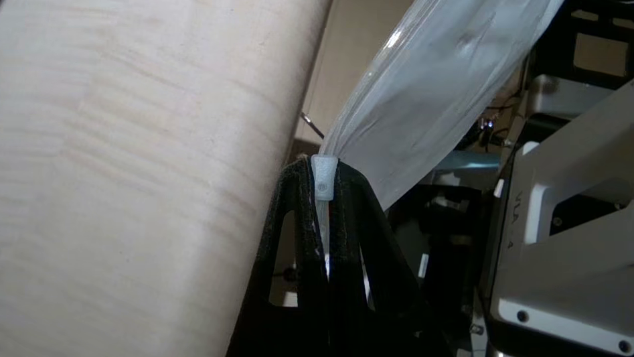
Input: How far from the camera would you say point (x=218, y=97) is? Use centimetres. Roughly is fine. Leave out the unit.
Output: 28
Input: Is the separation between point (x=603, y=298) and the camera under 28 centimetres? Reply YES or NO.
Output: NO.
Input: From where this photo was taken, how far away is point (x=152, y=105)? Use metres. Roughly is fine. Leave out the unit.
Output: 0.27
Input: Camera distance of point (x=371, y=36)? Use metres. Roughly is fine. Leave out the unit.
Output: 1.21
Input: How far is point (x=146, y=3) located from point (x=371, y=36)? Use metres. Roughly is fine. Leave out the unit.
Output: 0.99
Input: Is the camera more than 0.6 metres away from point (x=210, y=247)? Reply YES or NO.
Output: NO.
